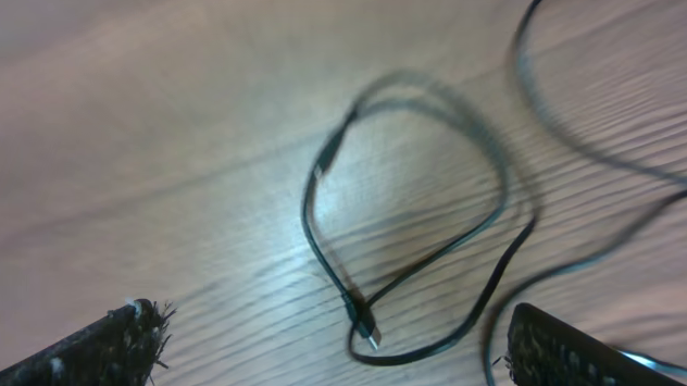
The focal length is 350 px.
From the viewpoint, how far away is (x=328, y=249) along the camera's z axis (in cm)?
28.3

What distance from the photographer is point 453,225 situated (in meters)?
0.28

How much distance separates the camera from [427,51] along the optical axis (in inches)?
11.22

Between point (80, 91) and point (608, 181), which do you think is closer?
point (608, 181)

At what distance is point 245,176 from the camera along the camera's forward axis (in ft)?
0.95

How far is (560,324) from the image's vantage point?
78mm

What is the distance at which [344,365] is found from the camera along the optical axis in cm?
27.7

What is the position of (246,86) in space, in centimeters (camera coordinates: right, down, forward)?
(-8.2, -9.0, 29.5)

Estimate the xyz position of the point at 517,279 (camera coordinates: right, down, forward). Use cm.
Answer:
(13.4, 6.7, 27.1)

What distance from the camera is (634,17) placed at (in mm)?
275

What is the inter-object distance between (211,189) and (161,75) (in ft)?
0.36

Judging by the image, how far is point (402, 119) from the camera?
0.931 ft

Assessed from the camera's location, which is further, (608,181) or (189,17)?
(189,17)

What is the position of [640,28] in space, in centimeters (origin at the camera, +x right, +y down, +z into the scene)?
(23.1, -12.8, 27.4)

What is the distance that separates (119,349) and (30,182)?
0.33 m

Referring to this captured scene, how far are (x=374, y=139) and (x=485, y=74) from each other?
4.03 inches

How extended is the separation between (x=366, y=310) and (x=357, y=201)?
0.09 meters

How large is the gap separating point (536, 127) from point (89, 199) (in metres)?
0.38

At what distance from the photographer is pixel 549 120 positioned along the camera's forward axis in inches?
10.85

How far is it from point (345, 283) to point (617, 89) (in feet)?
0.85
